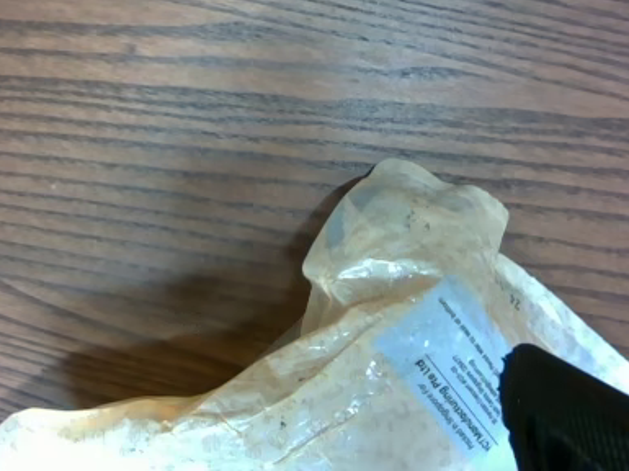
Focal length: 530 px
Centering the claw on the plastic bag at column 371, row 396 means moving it 3.4 cm right and 4.4 cm down.
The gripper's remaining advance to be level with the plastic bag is 3.5 cm.
